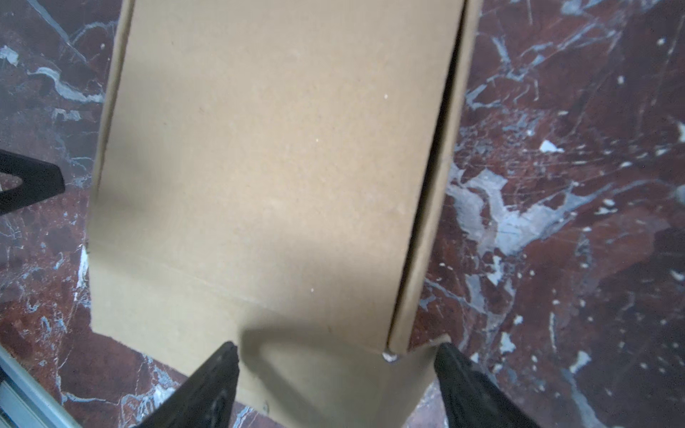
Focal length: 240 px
Measured against the claw, the box at (279,128) lies left.
The box at (279,128) lies ahead of the gripper tips, along the gripper axis, by 34 millimeters.
